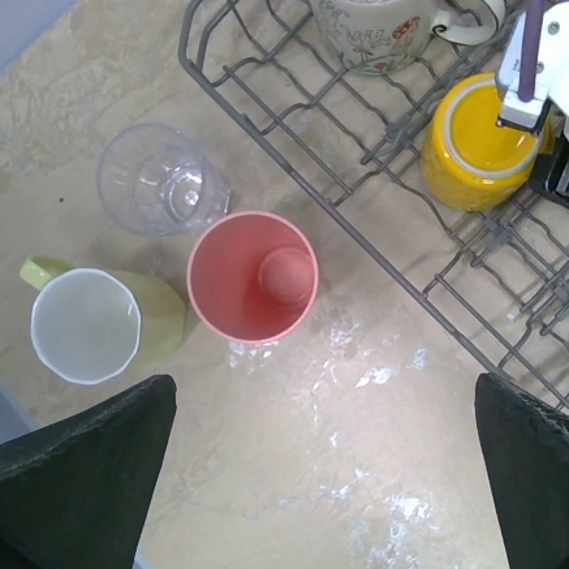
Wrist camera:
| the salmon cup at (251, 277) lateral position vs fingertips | Left by 0.08 meters. |
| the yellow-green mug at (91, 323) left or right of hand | Left. |
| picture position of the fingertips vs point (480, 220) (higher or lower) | Lower. |
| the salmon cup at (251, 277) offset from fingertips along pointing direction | 0.23 meters. |
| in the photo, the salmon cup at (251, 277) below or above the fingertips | Above. |
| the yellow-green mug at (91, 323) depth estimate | 0.40 meters. |
